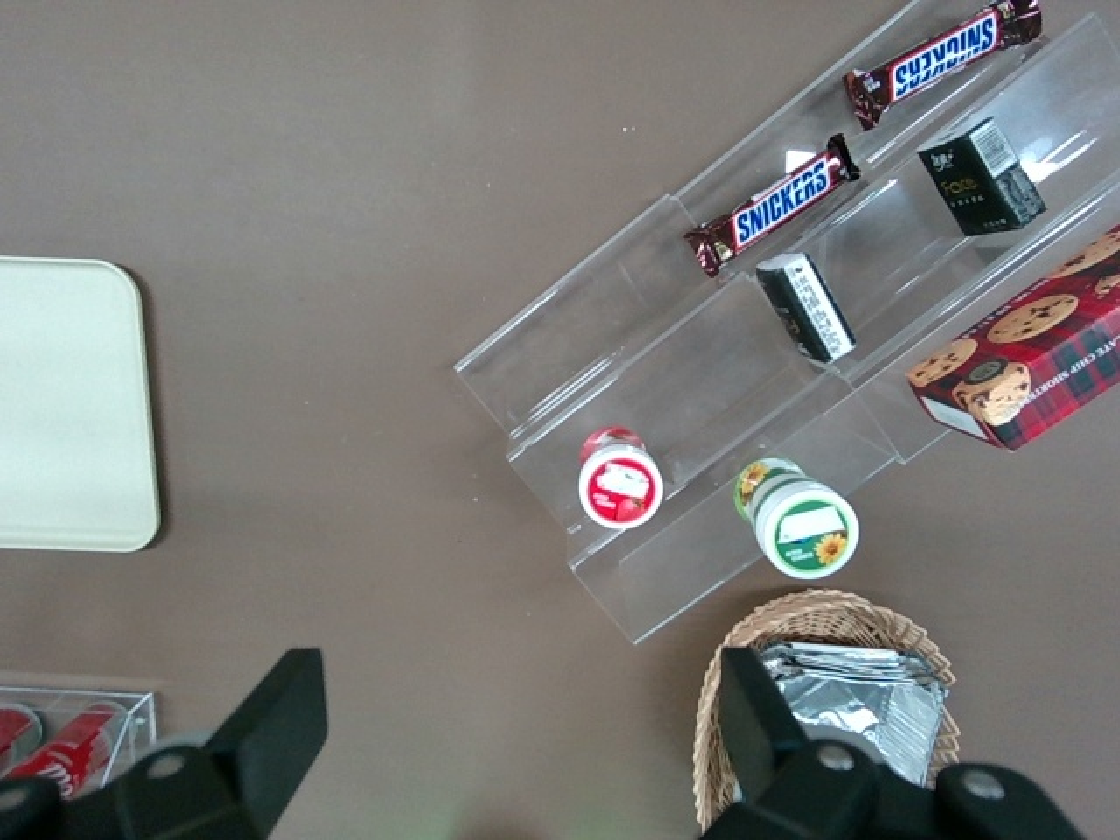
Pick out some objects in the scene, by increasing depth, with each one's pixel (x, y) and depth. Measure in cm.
white green round container: [800, 524]; 37.1 cm
white red round container: [622, 487]; 40.6 cm
chocolate bar: [809, 312]; 43.7 cm
chocolate bar: [713, 244]; 50.6 cm
clear plastic bin: [644, 576]; 57.0 cm
silver foil package: [895, 702]; 58.3 cm
clear acrylic display stand: [636, 336]; 59.2 cm
clear plastic bin: [718, 373]; 60.3 cm
wicker basket: [832, 616]; 62.3 cm

